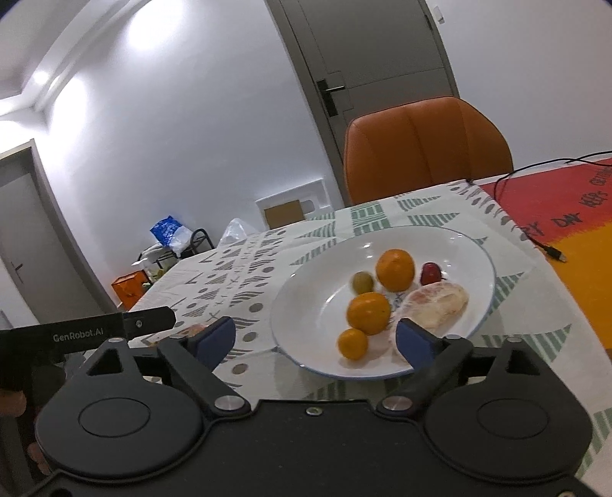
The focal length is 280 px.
point [514, 227] z distance from camera (metres)	0.3
point [537, 351] or point [298, 157] farther away	point [298, 157]
point [186, 124] z-depth (metres)	1.6
point [419, 234] camera range (metres)	0.3
camera-to-point [131, 64] distance (metres)	1.4
depth at point [198, 168] (metres)	1.8
